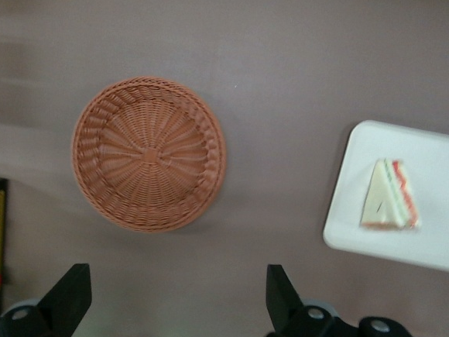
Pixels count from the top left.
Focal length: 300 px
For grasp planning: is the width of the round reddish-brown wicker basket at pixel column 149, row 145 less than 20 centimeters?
no

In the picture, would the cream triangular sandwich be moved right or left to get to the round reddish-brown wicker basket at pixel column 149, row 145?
left

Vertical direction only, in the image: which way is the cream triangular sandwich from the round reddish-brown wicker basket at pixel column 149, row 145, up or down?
down

